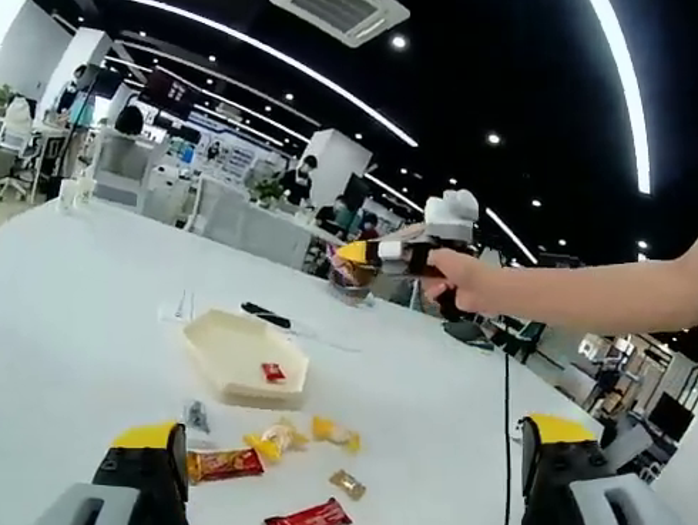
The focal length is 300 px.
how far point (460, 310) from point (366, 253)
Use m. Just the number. 0.146
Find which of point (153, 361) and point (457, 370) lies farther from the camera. point (457, 370)
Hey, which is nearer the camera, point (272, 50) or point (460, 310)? point (460, 310)
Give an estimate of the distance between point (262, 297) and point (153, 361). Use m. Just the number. 0.435
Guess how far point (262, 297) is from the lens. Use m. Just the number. 0.759
